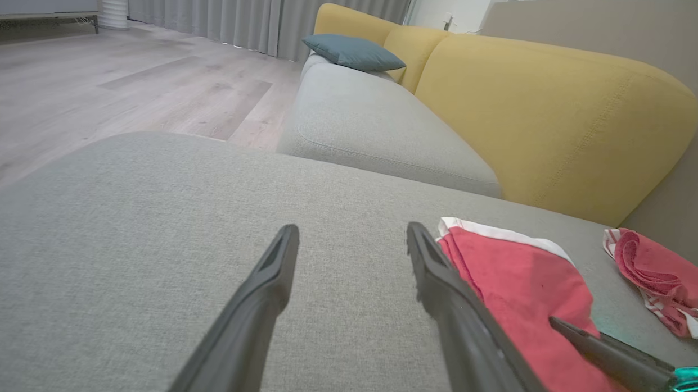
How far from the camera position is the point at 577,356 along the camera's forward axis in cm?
18.3

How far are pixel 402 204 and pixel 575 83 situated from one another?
577 mm

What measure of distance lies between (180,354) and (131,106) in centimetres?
149.8

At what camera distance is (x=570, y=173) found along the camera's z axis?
60.6 centimetres

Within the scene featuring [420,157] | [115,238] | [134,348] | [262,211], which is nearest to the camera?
[134,348]

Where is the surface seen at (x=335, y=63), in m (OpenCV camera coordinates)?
(-0.076, -0.747, 1.575)

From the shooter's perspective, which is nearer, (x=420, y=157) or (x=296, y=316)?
(x=296, y=316)

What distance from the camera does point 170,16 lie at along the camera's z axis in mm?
3134

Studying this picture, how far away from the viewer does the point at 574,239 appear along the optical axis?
15.87 inches

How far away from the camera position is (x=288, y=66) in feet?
10.051

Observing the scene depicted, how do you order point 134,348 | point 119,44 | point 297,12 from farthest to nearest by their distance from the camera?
1. point 297,12
2. point 119,44
3. point 134,348

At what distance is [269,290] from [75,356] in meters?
0.157

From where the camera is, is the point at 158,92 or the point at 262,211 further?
the point at 158,92

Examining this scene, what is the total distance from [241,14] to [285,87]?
1669 mm

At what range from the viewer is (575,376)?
0.164 m

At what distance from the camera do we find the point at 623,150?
0.567 meters

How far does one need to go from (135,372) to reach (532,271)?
28.3 cm

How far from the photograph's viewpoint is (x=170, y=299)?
179mm

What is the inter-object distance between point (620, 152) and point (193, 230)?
2.640 feet

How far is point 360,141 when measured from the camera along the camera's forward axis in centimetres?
61.7

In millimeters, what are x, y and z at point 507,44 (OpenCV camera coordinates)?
(544, -523, 940)

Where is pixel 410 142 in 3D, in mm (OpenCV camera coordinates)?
(149, -130, 673)

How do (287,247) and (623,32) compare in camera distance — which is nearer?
(287,247)
